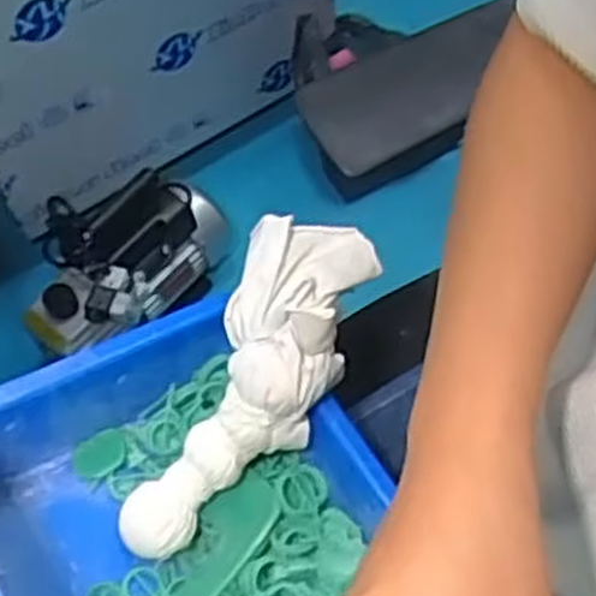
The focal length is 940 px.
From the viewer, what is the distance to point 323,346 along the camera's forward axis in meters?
0.480

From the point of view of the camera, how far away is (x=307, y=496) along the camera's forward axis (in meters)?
0.520

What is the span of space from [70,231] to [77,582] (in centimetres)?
77.9

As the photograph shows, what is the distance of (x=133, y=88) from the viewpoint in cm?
116.3

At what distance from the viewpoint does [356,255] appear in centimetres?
50.9

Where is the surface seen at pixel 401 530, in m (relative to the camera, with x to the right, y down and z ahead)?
(0.033, 0.073, 0.299)

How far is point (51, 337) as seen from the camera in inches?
43.68

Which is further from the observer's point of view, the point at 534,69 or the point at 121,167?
the point at 121,167

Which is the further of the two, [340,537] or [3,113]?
[3,113]

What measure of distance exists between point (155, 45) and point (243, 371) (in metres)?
0.733

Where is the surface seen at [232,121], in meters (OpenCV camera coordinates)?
(-0.091, -0.246, 1.316)

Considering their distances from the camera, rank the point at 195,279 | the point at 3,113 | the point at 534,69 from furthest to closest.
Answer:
1. the point at 195,279
2. the point at 3,113
3. the point at 534,69

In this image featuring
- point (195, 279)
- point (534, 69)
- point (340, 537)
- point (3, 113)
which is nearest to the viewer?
point (534, 69)

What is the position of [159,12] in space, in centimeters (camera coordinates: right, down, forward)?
(-15.9, -32.8, 108.4)

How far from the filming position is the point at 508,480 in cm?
30.1

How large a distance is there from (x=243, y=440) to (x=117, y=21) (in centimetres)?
69.8

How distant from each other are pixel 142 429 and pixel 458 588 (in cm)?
30.6

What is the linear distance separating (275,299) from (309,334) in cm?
3.2

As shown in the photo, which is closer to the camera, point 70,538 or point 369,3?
point 70,538

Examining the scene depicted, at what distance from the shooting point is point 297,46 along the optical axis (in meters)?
1.232

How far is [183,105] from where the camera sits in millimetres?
1233

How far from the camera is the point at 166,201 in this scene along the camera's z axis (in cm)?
114.0

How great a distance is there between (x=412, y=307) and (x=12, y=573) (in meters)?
0.315
